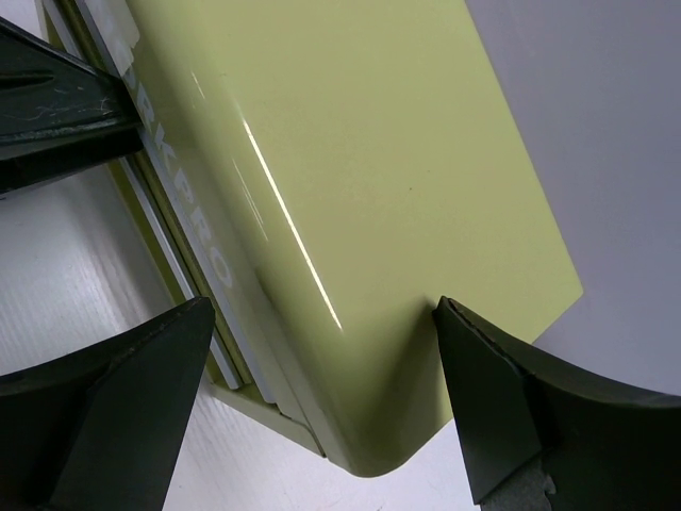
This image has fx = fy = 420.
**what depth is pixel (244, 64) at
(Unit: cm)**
13.0 cm

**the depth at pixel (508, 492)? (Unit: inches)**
3.5 in

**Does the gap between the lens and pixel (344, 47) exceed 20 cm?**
no

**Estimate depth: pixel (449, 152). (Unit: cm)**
16.6 cm

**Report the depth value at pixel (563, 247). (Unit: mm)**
194 mm

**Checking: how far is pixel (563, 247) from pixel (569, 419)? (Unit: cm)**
15.0 cm

